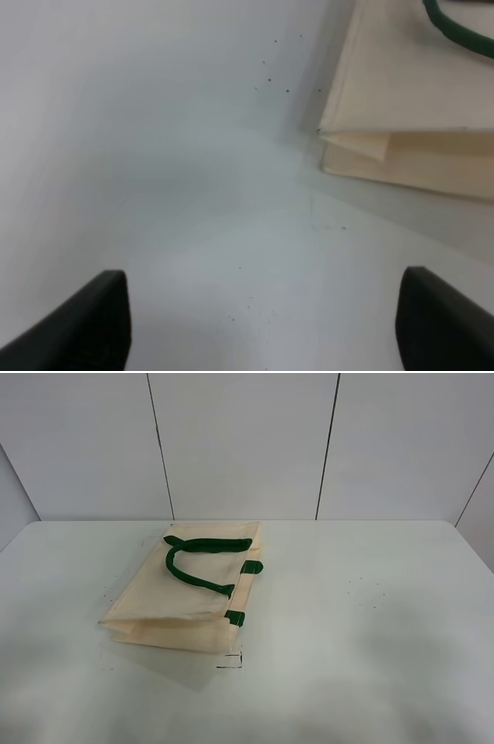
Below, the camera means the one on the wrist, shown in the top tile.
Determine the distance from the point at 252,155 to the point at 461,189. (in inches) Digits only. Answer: 7.4
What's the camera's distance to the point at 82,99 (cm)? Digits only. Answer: 47.1
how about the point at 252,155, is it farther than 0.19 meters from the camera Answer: Yes
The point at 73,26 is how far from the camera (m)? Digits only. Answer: 0.525
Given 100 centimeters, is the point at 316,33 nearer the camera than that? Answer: Yes
